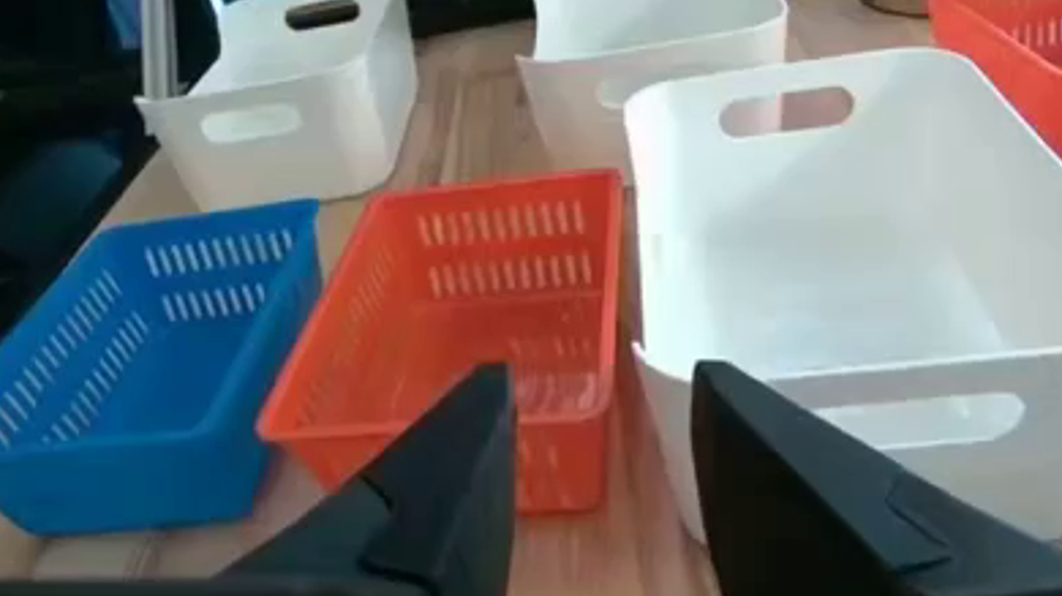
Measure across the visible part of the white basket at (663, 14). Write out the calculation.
True span ≈ 12.9 cm
Edge pixels: (523, 79), (786, 34)
Span in the image = √((786 - 523)² + (79 - 34)²) = 267 px
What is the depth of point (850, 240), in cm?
39.8
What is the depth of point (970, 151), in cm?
34.7
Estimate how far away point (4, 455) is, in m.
0.297
